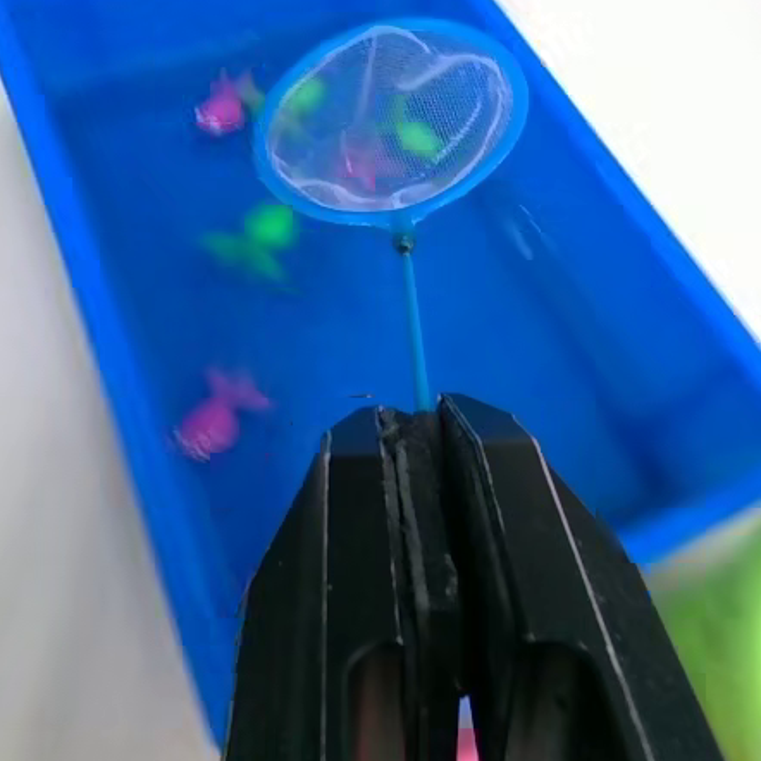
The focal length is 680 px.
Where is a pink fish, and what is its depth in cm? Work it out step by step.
Position in the image: (209, 429)
Edge pixels: (181, 448), (249, 377)
Size in the image = √((249 - 181)² + (448 - 377)²) = 98 px
Physical size ≈ 3.4 cm
Distance = focal length · physical size / size in the image = 680 · 3.4 / 98 = 23.6 cm
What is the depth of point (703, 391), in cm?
21.9
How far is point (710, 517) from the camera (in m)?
0.190
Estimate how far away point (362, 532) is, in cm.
6.3
